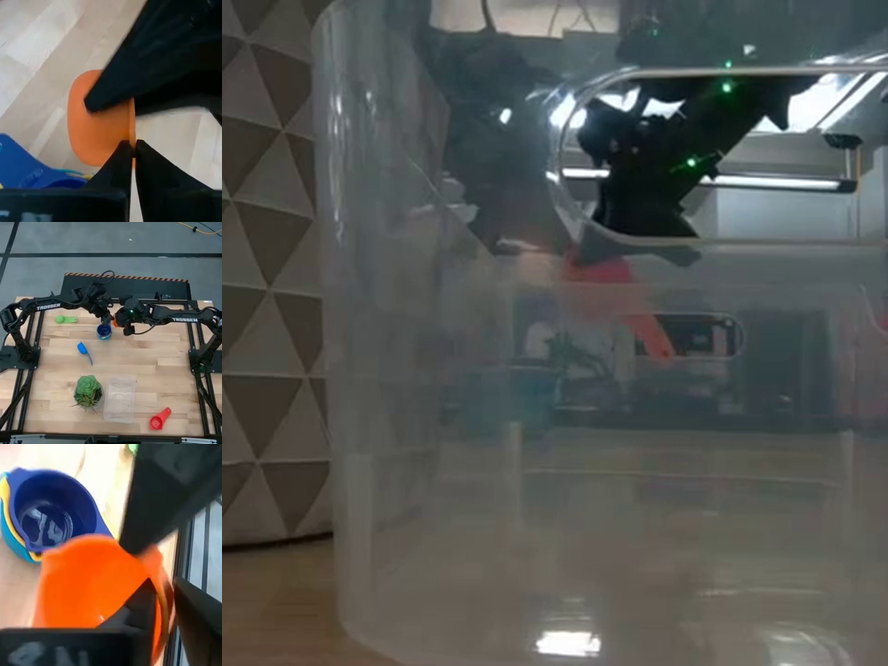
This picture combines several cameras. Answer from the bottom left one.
The lighter blue cup at (x=9, y=542) sits 194 millimetres from the camera.
Point (x=148, y=521) sits 81 millimetres from the camera.
Checking point (x=201, y=581) against point (x=16, y=475), the one with less depth is point (x=16, y=475).
Along the camera's viewing axis, point (x=169, y=461) is 70 millimetres out.
Looking through the camera, point (x=9, y=577) is about 208 millimetres away.
From the camera's viewpoint, the farther of point (x=47, y=519) and point (x=18, y=487) is point (x=47, y=519).
The segment joining the lighter blue cup at (x=9, y=542) and point (x=18, y=487) has a length of 54 millimetres.
